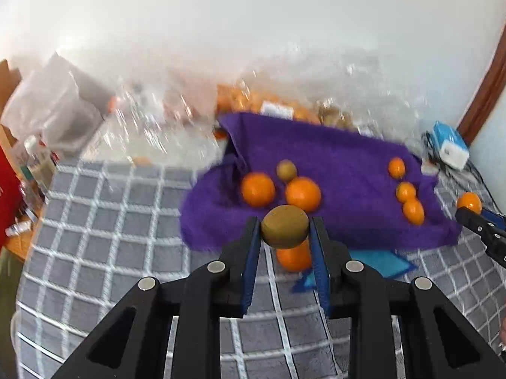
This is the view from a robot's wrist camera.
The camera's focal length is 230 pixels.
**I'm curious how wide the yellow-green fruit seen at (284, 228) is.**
2.4 centimetres

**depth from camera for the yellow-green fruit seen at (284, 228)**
10.9 centimetres

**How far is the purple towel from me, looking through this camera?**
30.5 centimetres

